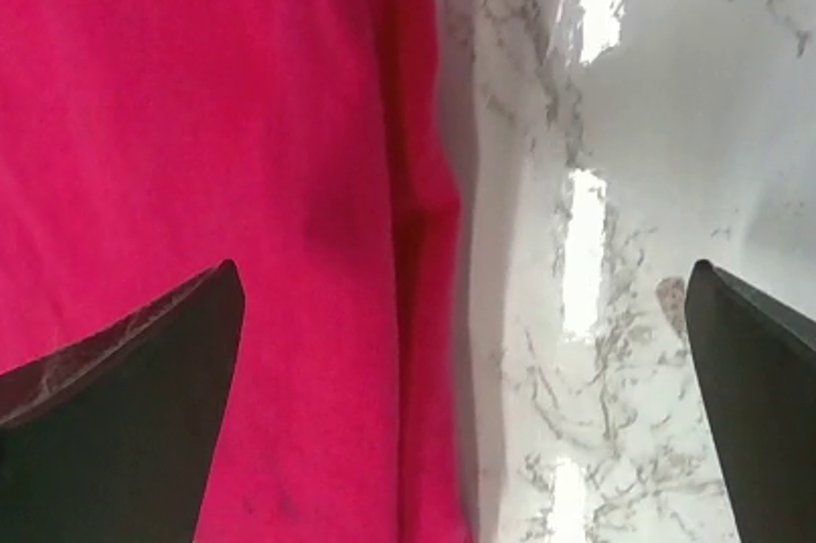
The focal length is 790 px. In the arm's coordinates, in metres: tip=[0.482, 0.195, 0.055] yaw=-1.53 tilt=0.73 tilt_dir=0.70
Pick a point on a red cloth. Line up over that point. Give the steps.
Red cloth: pixel (132, 59)
Going straight down, the gripper lands at: (546, 221)
Offset right in the image: about -0.085 m
Offset up in the image: about 0.037 m
Image right, in the arm's axes = (cos(yaw), sin(yaw)) = (cos(-1.53), sin(-1.53)) = (0.041, -0.999)
Image up, in the arm's axes = (-sin(yaw), cos(yaw)) = (0.999, 0.041)
Move = offset right * image right + offset up * image up = -0.085 * (0.041, -0.999) + 0.037 * (0.999, 0.041) = (0.033, 0.086) m
New position = tip + move = (0.482, 0.195) + (0.033, 0.086) = (0.515, 0.281) m
Length of the move = sqrt(0.033^2 + 0.086^2) = 0.092 m
Lined up already (within 0.02 m)? 0.092 >= 0.02, so no
